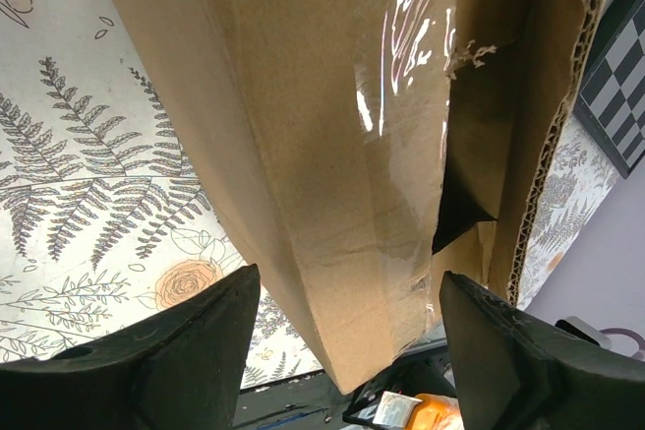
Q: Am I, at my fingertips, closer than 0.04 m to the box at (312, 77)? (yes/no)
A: No
